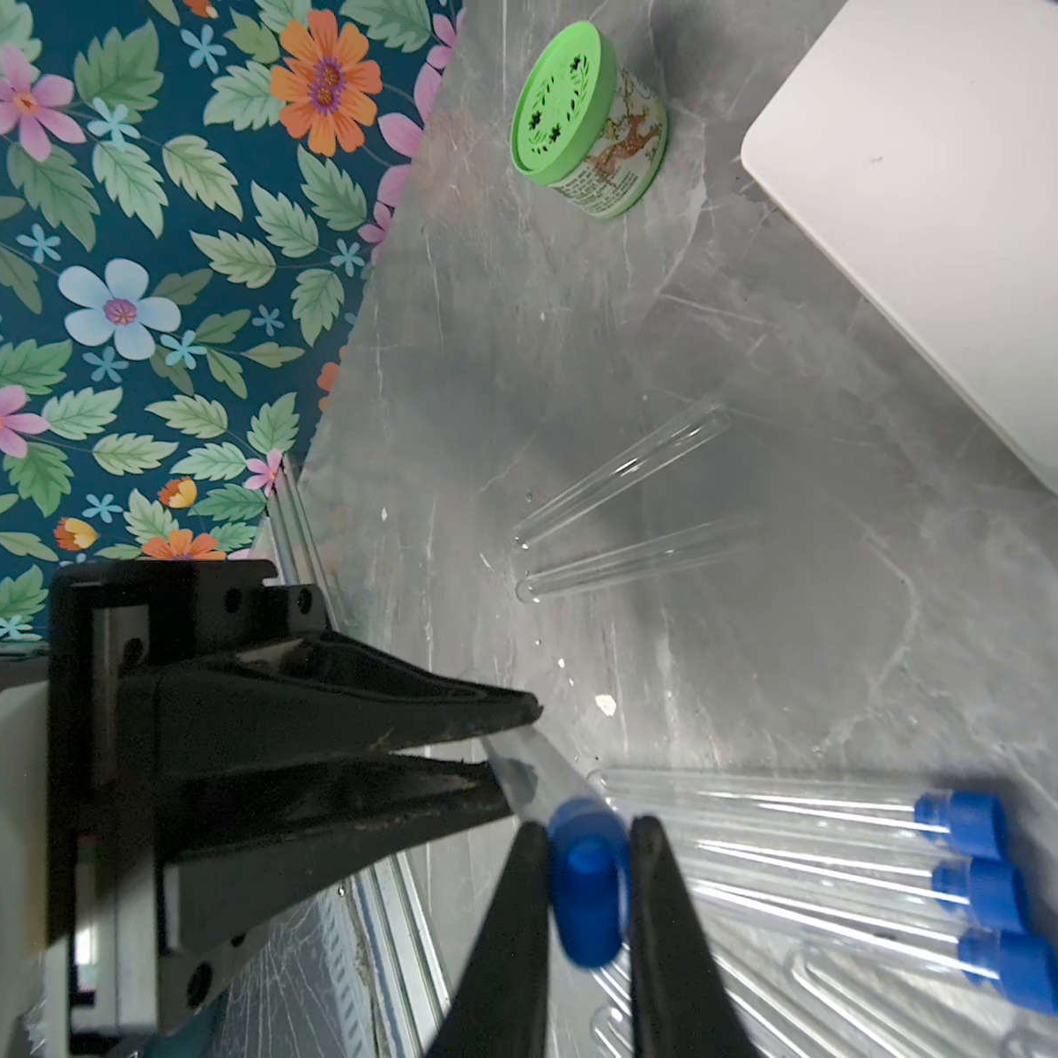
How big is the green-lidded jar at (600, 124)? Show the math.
True size ≈ 8.0 cm
Opposite edges: (527, 82), (661, 159)
Size in pixels = √((661 - 527)² + (159 - 82)²) = 155 px
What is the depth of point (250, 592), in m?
0.173
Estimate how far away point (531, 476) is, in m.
0.341
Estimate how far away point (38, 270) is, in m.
0.521
